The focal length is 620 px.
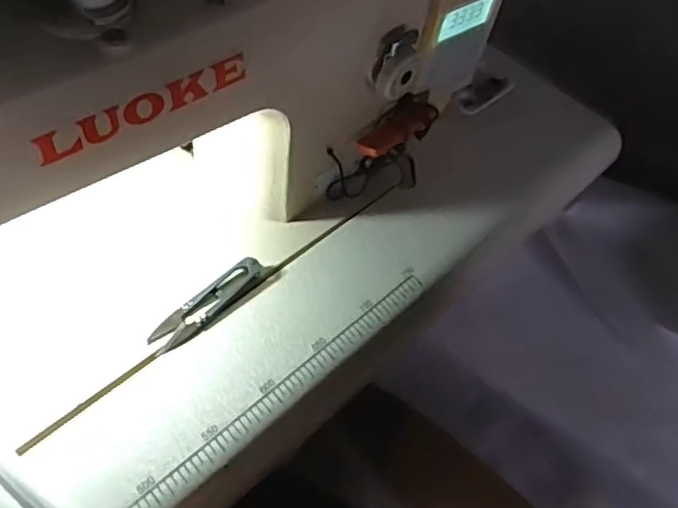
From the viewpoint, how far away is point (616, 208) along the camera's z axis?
844mm

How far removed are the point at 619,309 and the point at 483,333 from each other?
0.156 m

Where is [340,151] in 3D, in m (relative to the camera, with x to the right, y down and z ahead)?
(0.001, -0.084, 0.509)

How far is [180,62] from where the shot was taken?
33.4 centimetres

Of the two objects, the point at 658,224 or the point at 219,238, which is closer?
the point at 219,238

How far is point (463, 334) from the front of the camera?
2.409ft

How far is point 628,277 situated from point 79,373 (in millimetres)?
610

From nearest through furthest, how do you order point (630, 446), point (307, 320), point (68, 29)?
1. point (68, 29)
2. point (307, 320)
3. point (630, 446)

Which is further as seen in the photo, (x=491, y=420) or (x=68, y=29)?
(x=491, y=420)

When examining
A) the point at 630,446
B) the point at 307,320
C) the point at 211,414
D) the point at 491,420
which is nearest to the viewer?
the point at 211,414

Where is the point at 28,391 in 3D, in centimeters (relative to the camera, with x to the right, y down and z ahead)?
(-21.3, 9.4, 42.0)

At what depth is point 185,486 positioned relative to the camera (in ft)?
1.310

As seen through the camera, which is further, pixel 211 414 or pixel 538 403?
pixel 538 403

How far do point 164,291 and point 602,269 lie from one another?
514mm

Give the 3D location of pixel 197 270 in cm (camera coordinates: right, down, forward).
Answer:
(-11.3, 1.3, 49.4)

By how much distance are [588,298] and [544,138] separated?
194 millimetres

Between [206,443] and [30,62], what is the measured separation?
0.847 ft

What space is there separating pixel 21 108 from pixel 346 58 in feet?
0.724

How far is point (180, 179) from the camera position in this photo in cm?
55.4

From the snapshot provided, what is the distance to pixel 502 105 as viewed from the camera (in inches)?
27.83

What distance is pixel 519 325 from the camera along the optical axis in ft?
2.385

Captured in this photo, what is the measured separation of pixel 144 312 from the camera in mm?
470

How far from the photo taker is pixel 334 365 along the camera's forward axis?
0.464 m
